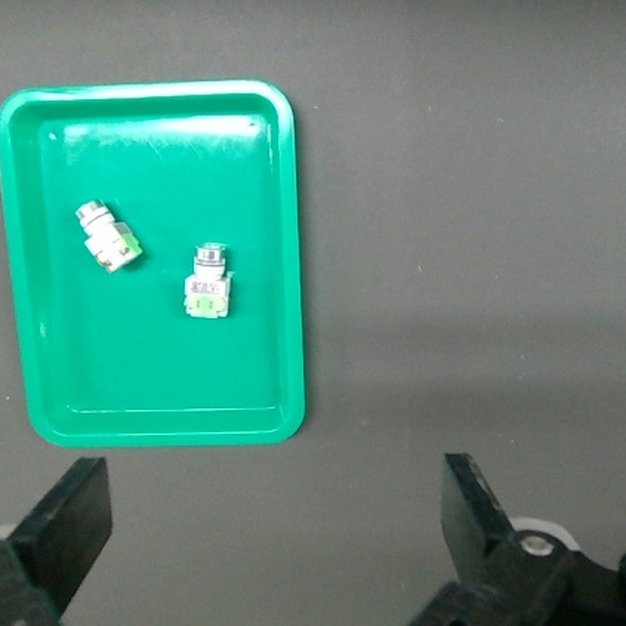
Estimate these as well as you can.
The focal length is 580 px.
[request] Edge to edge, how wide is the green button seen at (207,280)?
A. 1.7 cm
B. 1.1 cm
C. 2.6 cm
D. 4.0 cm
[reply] D.
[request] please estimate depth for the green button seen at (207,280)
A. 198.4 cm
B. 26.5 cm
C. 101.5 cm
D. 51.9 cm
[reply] D.
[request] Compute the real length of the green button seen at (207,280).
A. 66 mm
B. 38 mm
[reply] A.
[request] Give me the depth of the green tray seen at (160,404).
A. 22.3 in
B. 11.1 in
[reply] A.
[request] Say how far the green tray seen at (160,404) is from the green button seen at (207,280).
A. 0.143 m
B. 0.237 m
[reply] A.
